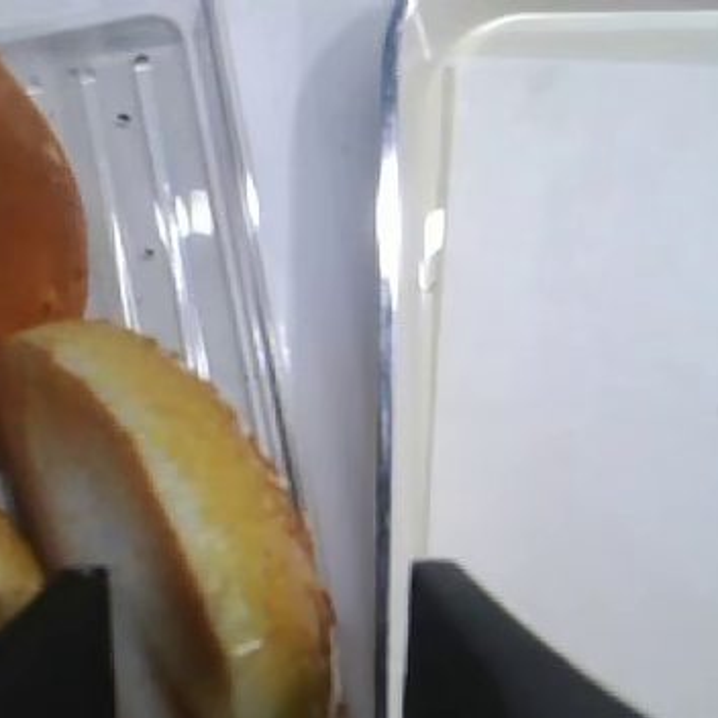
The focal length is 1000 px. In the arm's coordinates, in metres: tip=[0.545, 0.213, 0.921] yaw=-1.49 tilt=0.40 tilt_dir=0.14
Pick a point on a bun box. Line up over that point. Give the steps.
Bun box: pixel (143, 121)
Going straight down, the gripper lands at: (254, 673)
Error right in the picture ~ -0.022 m
Error up in the picture ~ 0.095 m
Picture right, in the arm's axes = (cos(yaw), sin(yaw)) = (cos(-1.49), sin(-1.49)) = (0.081, -0.997)
Picture up, in the arm's axes = (-sin(yaw), cos(yaw)) = (0.997, 0.081)
Move = error right * picture right + error up * picture up = -0.022 * (0.081, -0.997) + 0.095 * (0.997, 0.081) = (0.093, 0.030) m
New position = tip + move = (0.545, 0.213) + (0.093, 0.030) = (0.638, 0.243) m
Length of the move = sqrt(0.093**2 + 0.030**2) = 0.098 m
Already lined up (within 0.02 m)? 0.098 >= 0.02, so no
